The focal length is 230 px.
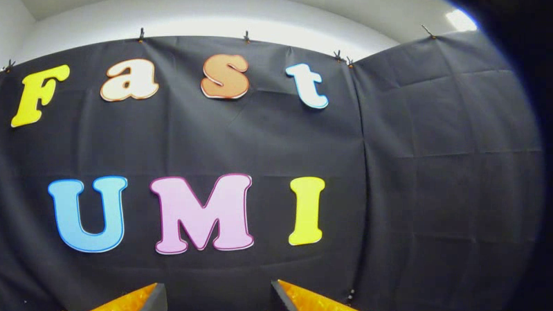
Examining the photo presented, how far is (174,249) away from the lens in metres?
0.682

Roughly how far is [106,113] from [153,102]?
20.2 cm

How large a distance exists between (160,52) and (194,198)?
80.0 cm

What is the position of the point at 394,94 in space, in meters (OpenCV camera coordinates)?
(0.652, -0.395, 1.068)

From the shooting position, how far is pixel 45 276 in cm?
40.2

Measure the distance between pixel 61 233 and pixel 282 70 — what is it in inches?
52.04

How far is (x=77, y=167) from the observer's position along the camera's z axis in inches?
23.94

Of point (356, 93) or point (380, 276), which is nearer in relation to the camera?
point (380, 276)

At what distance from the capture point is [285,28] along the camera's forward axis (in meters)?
1.343

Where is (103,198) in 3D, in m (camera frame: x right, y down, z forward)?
(-0.611, 0.157, 0.624)

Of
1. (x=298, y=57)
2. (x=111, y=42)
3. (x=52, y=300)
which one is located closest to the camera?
(x=52, y=300)

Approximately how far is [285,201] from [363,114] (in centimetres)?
77.6

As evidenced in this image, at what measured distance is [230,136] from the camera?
888 millimetres

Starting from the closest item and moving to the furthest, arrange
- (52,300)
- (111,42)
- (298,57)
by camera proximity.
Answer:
(52,300), (111,42), (298,57)

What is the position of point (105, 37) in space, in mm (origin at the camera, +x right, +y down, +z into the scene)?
(-827, -809, 809)

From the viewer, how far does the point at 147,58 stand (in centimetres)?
84.0

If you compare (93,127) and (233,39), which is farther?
(233,39)

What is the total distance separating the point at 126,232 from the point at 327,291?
0.945m

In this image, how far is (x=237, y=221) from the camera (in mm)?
795

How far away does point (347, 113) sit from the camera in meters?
1.226

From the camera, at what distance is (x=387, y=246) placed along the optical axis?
92.3cm

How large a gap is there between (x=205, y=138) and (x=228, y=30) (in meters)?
0.836

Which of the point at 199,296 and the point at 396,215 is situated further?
the point at 396,215
